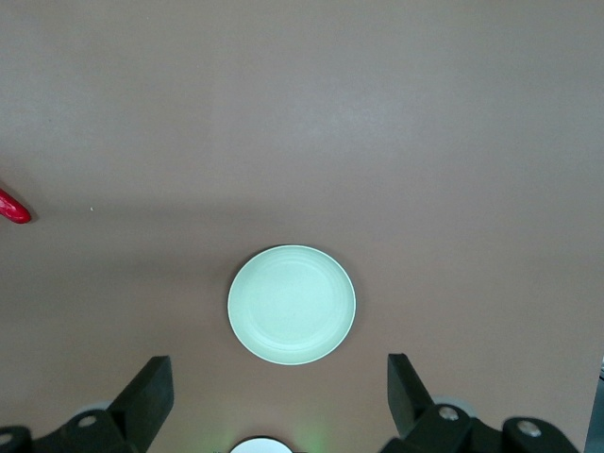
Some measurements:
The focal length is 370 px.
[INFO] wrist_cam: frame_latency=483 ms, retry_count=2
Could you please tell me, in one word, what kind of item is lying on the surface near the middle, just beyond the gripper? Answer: Plate
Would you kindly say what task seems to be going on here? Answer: Possibly reaching for tableware
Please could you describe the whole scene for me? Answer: A robot gripper with two dark fingers is seen from above a plain, greyish-brown surface. A pale green round plate lies between and just beyond the fingers, and the tip of a shiny red object shows at the left edge. Part of a white rounded item is visible at the bottom, and a dark bluish shape sits at the lower right edge.
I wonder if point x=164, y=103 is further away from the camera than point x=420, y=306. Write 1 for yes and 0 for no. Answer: 0
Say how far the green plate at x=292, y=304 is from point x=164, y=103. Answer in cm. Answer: 40.2
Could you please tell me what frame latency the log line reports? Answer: 483 ms
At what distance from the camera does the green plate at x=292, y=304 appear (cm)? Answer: 65.8
